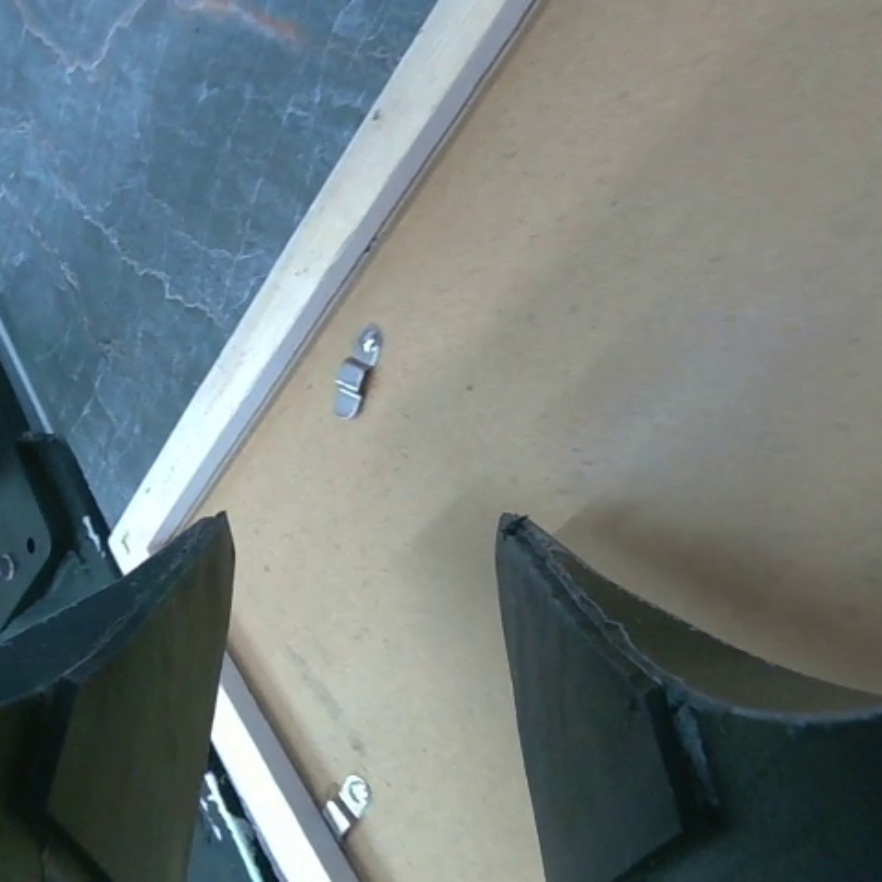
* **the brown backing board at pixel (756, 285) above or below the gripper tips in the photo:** above
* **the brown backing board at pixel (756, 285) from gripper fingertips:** 8.2 cm
